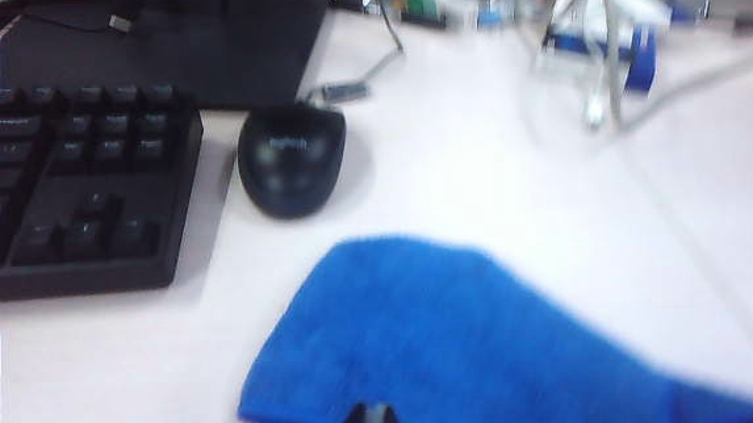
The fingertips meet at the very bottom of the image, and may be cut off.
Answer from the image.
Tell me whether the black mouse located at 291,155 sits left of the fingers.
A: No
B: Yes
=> B: Yes
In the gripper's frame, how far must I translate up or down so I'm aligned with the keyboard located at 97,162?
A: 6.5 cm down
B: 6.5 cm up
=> A: 6.5 cm down
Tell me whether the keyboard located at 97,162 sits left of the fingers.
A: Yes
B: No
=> A: Yes
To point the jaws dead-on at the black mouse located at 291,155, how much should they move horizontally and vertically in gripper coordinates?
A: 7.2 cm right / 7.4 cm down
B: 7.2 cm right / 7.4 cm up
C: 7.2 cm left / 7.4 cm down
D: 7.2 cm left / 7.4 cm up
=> C: 7.2 cm left / 7.4 cm down
